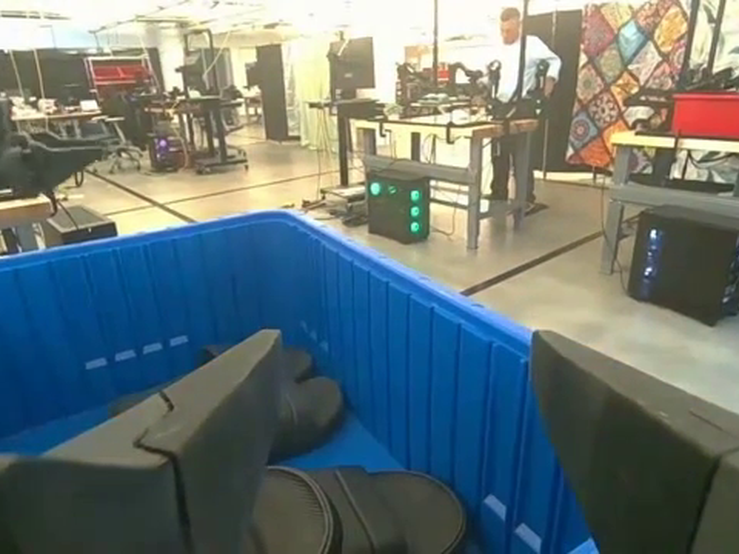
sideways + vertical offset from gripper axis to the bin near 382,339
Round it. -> right by 1 cm, then down by 16 cm
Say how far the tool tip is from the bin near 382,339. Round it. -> 35 cm
